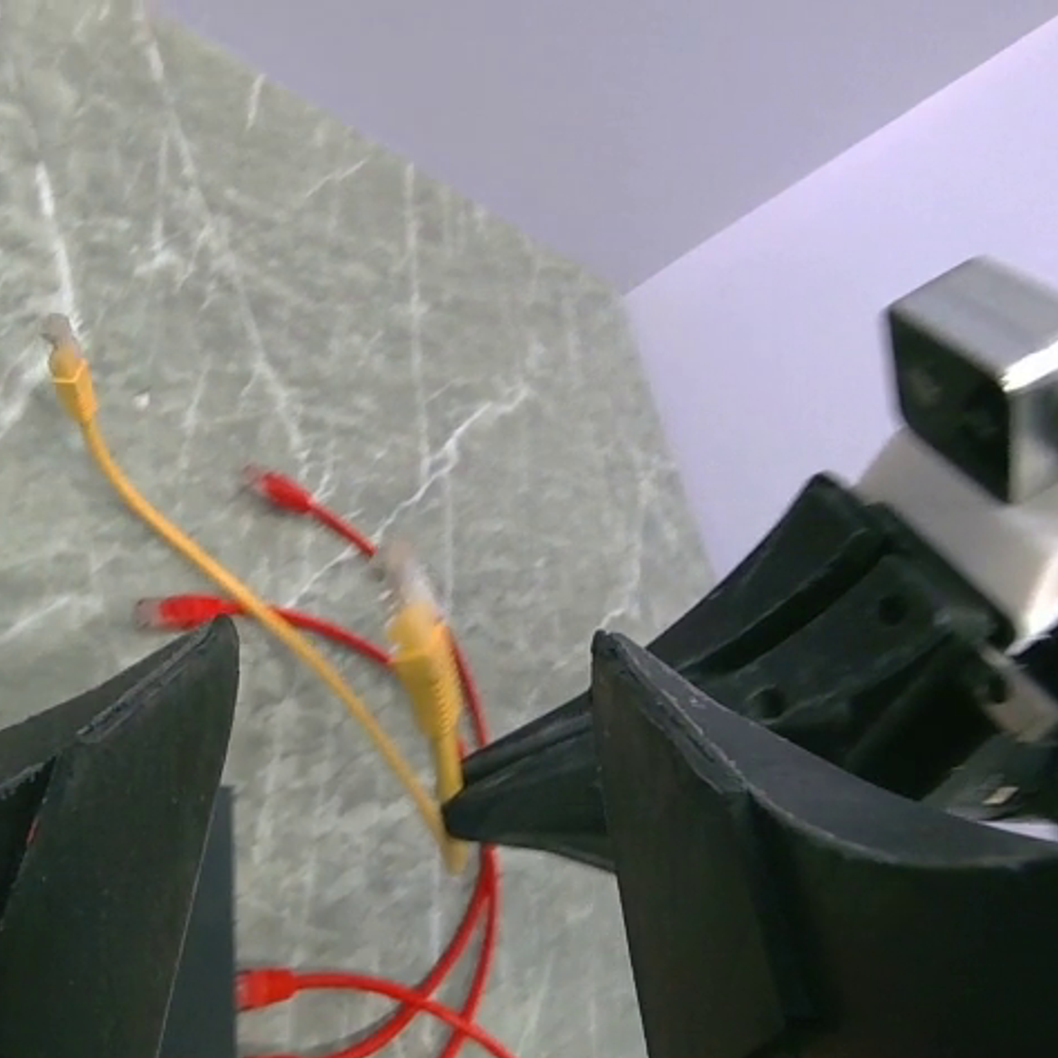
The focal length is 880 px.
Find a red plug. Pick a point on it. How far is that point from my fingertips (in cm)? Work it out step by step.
Where the fingertips would meet: pixel (411, 646), depth ~ 14.9 cm
Red plug: pixel (274, 486), depth ~ 44.7 cm
Forward = object depth - fingertip depth = 44.7 - 14.9 = 29.8 cm
Right of the fingertips ~ -8.2 cm
Down from the fingertips ~ -4.6 cm
Straight-line distance = sqrt(forward**2 + right**2 + down**2) = sqrt(29.8**2 + (-8.2)**2 + (-4.6)**2) = 31.2 cm
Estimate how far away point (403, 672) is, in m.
0.182
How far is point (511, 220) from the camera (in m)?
0.815
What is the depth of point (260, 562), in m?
0.430
